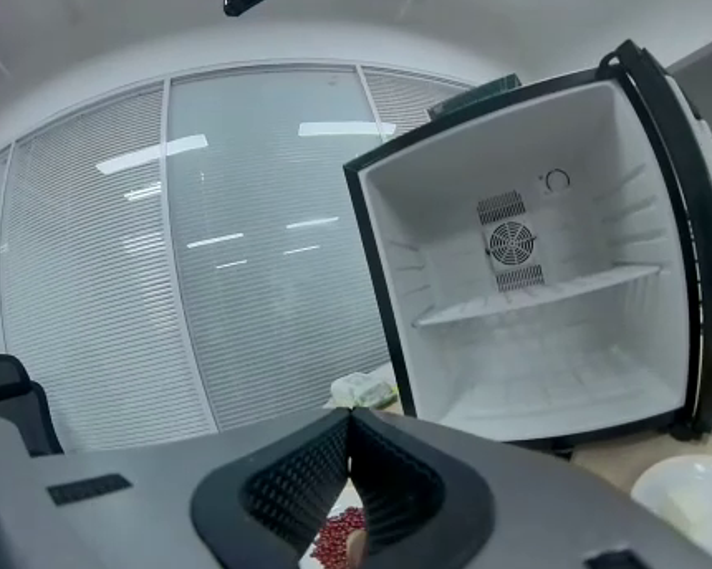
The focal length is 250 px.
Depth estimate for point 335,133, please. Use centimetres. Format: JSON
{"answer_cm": 120.3}
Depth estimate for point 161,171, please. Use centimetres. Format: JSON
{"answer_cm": 92.0}
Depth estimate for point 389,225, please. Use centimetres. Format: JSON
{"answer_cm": 38.7}
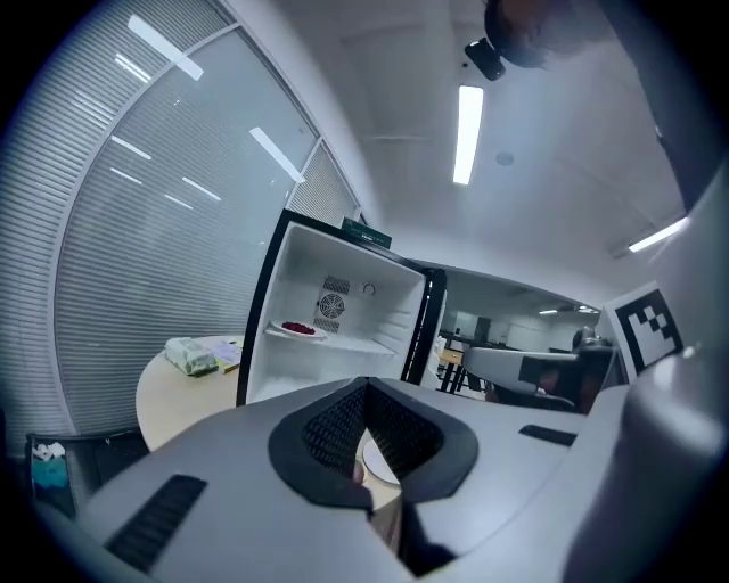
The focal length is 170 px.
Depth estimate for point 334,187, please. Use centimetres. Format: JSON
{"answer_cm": 163.2}
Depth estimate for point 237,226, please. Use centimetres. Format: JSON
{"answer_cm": 84.9}
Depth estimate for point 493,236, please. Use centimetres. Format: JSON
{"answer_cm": 245.2}
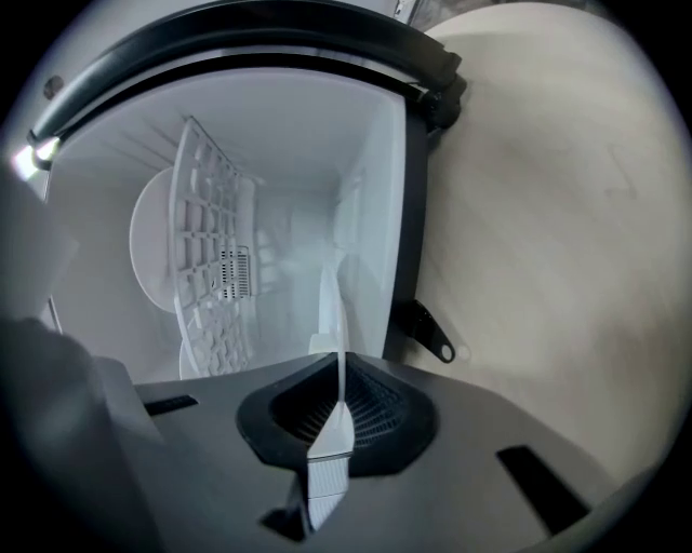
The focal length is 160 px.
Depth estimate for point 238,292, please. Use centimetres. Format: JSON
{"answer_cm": 25.7}
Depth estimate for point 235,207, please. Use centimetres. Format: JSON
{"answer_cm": 21.9}
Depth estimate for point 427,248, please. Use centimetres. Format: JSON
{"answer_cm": 13.8}
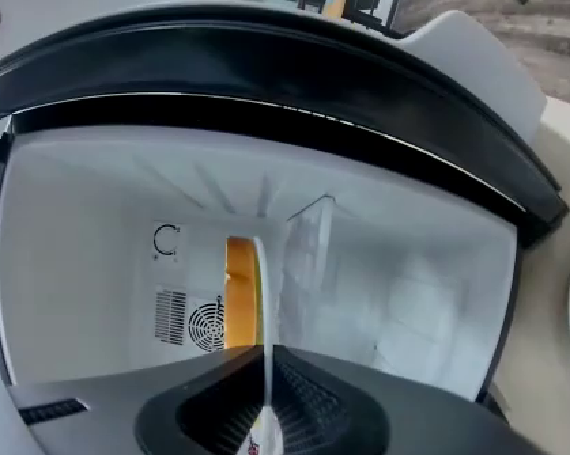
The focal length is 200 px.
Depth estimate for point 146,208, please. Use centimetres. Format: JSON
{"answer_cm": 25.8}
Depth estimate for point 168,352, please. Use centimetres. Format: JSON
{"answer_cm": 26.3}
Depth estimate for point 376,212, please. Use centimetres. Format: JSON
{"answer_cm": 15.5}
